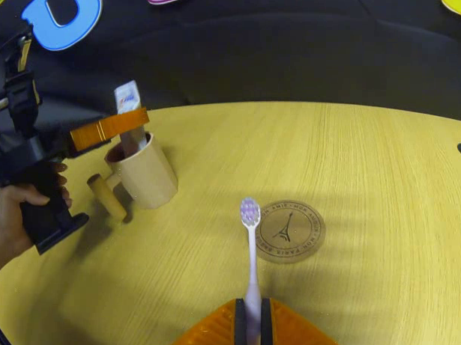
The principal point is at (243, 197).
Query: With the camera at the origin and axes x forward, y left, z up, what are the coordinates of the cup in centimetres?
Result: 31.0, 12.4, 3.3
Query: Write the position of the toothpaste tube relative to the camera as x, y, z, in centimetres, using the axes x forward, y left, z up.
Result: 27.2, 15.7, 15.5
